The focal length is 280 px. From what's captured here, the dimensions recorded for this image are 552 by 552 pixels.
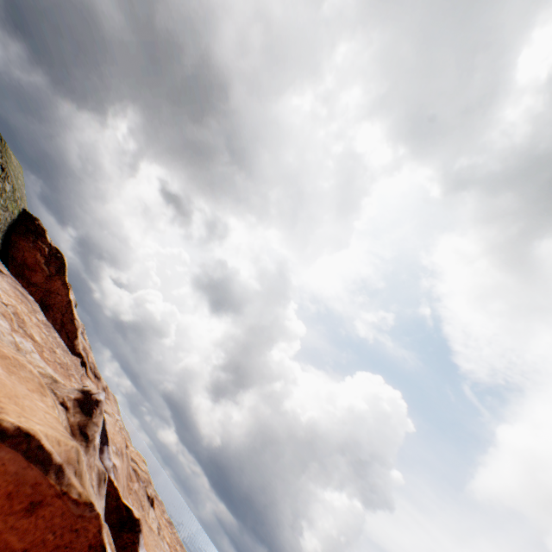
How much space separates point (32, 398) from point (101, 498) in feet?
58.8

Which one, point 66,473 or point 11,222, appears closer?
point 66,473

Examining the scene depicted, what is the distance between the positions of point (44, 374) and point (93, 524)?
18.1m

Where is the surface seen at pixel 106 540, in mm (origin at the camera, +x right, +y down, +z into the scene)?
(-5910, 9219, 9625)

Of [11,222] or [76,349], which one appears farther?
[76,349]

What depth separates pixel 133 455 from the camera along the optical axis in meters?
40.2

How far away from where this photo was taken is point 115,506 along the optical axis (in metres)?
25.5

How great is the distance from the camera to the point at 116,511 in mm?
25359

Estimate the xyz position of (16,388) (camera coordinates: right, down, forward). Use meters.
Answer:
(-8.83, 3.84, 9.41)

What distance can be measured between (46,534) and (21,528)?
0.84 m

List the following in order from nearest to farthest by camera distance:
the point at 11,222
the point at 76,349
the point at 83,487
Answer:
1. the point at 83,487
2. the point at 11,222
3. the point at 76,349

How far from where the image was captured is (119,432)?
107ft

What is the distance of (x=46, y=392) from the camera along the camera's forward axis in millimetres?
11656

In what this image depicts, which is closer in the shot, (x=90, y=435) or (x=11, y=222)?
(x=90, y=435)

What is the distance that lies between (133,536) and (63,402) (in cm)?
1464

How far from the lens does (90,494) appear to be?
919cm

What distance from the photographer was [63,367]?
28.1m

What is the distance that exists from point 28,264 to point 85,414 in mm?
33745

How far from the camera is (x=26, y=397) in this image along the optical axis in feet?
31.1

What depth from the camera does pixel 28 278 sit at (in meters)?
42.2

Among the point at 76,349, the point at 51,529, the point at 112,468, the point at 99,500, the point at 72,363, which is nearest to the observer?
the point at 51,529

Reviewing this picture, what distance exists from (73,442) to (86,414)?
1625cm

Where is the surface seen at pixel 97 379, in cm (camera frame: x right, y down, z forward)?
(-3406, 1971, 5278)
